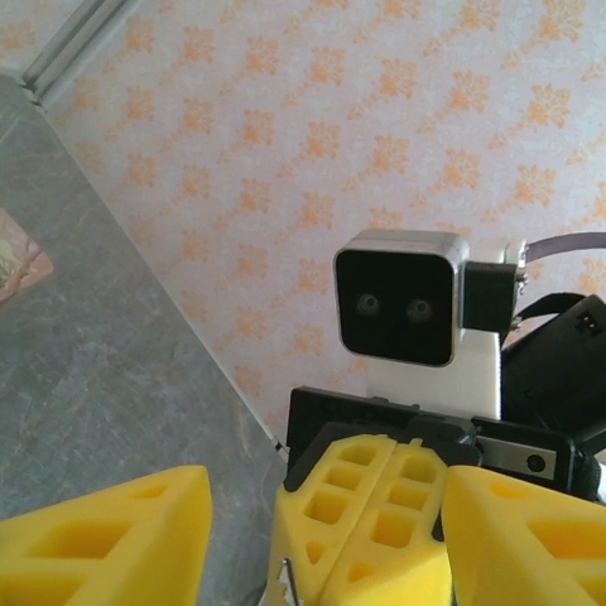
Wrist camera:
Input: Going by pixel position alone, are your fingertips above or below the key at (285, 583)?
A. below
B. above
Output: B
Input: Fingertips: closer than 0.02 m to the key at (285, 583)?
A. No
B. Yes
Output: A
